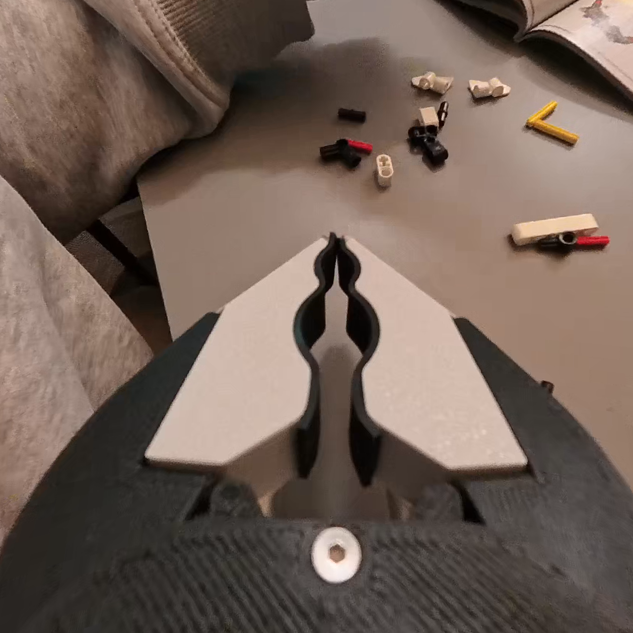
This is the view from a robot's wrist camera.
**Question:** Is point (302, 411) more than 0.04 m from where the picture was taken? (yes/no)
**Answer:** yes

**Question:** please estimate depth for point (30, 216)
A rough figure will do.
**Answer:** 0.18 m

**Question:** Depth to point (616, 399), please. A rough figure will do.
**Answer:** 0.16 m

**Question:** How far away from the viewer does point (113, 324) sit? A rough figure will do.
**Answer:** 0.20 m

**Question:** What's the depth of point (390, 127) in this frame? A rough figure will do.
**Answer:** 0.22 m

**Question:** What depth would a depth sensor at the camera report for point (419, 350)? A rough figure will do.
**Answer:** 0.09 m

